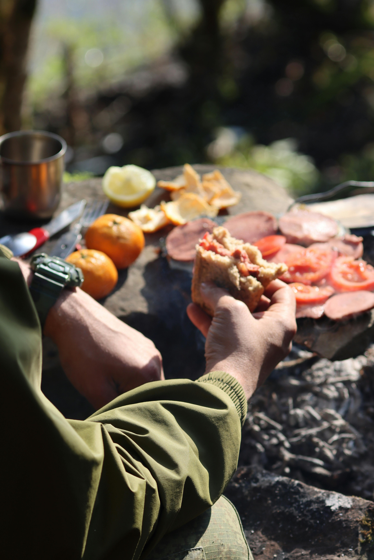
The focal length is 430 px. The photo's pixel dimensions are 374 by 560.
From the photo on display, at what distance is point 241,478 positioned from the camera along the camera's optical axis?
2004 mm

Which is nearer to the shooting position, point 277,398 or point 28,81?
point 277,398

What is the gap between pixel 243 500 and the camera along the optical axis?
6.33 feet

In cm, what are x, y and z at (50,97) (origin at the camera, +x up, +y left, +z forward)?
(297, 222, 700)

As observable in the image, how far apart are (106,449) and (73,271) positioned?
3.36 feet

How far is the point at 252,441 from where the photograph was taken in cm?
227

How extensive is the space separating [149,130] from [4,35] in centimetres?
304

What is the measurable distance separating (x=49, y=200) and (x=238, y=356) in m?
1.60

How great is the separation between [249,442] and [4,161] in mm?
2022

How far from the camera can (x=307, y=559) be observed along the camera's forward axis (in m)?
1.68

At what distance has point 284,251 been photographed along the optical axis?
2.22 m

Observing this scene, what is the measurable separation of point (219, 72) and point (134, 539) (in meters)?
7.92

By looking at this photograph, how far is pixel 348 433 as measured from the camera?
2332 millimetres

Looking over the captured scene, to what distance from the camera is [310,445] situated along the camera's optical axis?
2.28 meters

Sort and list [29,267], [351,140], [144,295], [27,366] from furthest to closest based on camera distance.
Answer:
[351,140] → [144,295] → [29,267] → [27,366]

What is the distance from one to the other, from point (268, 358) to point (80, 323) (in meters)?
0.82

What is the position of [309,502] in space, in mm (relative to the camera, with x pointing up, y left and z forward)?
(-973, -535, 1877)

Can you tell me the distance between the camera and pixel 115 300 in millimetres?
2322

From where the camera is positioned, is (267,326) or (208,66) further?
(208,66)

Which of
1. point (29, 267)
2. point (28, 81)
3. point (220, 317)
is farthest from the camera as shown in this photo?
point (28, 81)

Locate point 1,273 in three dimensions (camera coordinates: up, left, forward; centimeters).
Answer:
(2, 43, 100)

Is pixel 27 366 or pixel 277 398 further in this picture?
pixel 277 398

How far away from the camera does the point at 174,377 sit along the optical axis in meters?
2.37
